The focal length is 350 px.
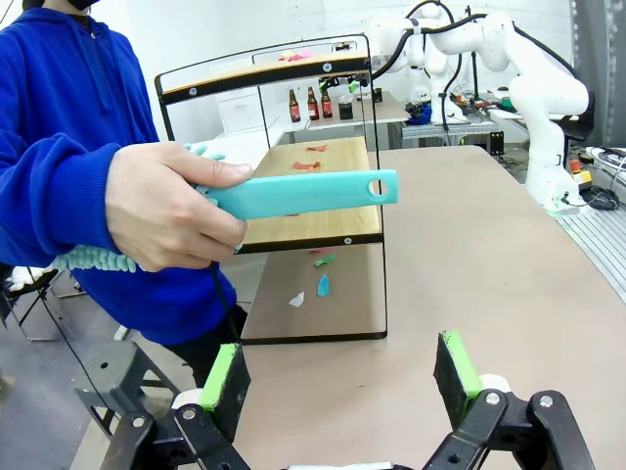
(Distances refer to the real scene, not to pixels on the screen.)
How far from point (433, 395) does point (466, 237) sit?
35.3 cm

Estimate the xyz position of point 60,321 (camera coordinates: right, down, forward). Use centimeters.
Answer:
(-171.0, 54.0, 189.3)

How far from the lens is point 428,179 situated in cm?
87.3

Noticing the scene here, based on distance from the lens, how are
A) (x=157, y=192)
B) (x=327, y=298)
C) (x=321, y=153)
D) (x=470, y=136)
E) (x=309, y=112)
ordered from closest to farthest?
(x=157, y=192) → (x=327, y=298) → (x=321, y=153) → (x=309, y=112) → (x=470, y=136)

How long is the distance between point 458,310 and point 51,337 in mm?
2344

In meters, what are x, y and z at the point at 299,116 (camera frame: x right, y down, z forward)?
(-0.106, -0.777, 2.132)

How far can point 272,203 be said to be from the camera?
24.2 cm

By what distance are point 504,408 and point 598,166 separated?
4.642ft

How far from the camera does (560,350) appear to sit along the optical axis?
1.219 ft

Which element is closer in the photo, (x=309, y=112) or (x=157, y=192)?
(x=157, y=192)

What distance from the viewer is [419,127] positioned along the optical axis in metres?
2.032

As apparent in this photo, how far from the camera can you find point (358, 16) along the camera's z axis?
301.5 centimetres

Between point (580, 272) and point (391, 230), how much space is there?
36.9cm

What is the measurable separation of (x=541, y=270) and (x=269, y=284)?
1.515 feet

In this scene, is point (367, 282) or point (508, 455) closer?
point (508, 455)

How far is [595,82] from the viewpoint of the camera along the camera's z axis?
291.5 centimetres

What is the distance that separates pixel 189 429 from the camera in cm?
8.4

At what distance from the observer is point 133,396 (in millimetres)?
1037

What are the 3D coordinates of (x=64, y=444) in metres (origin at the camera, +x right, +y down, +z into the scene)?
(-1.147, 0.923, 1.121)

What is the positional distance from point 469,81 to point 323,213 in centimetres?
322.1

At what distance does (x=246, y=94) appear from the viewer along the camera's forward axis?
6.716ft

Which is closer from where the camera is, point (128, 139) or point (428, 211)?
point (128, 139)

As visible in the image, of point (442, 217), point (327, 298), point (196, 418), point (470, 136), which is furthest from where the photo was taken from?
point (470, 136)
